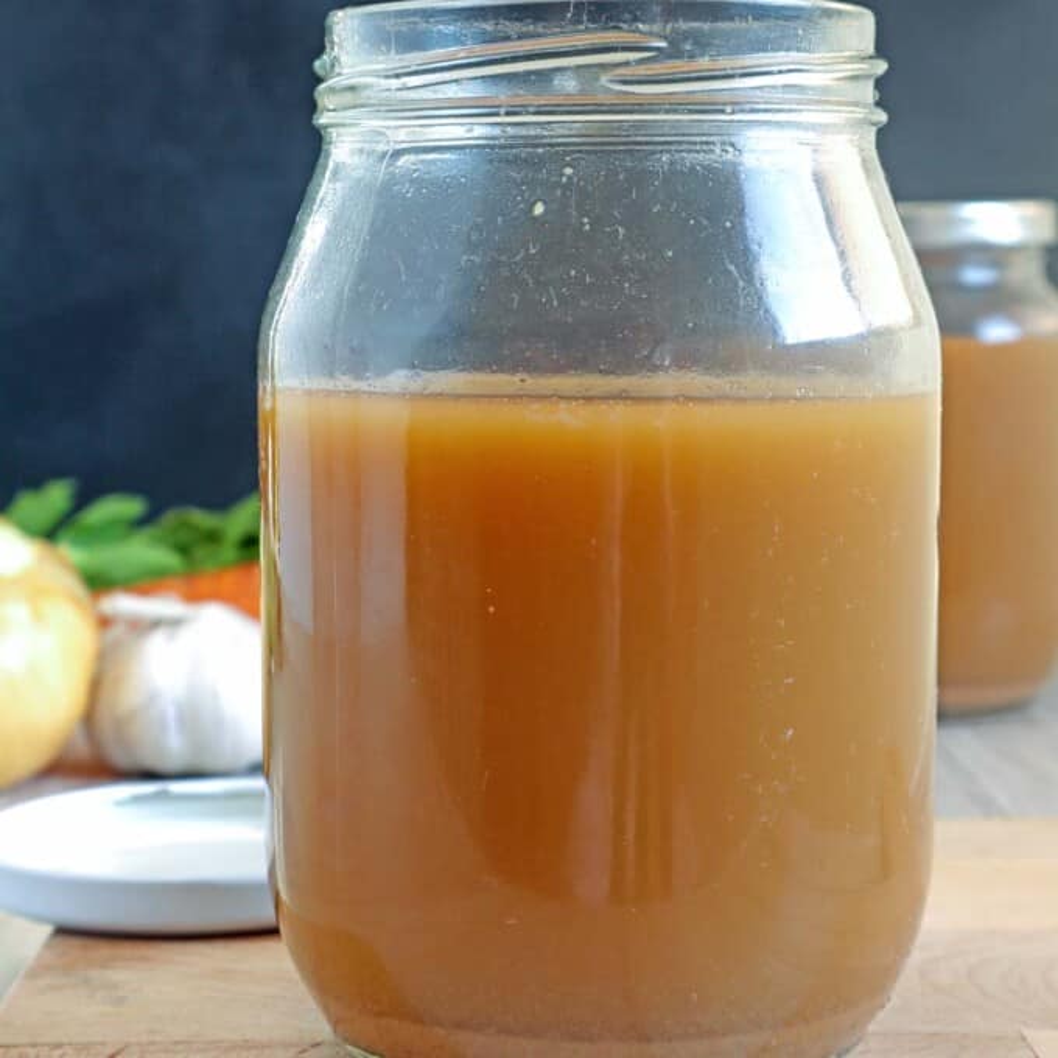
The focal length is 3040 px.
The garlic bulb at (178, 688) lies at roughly 78 centimeters from the camera.
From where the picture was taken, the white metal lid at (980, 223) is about 81 centimeters away.
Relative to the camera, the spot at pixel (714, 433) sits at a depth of 52 centimeters.
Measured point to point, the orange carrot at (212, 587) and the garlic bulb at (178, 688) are 12 centimeters apart.
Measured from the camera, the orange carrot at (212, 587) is 89 centimeters away.
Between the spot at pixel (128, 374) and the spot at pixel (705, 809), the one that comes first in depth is the spot at pixel (705, 809).
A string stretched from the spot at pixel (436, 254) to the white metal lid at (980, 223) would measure 31 centimeters.
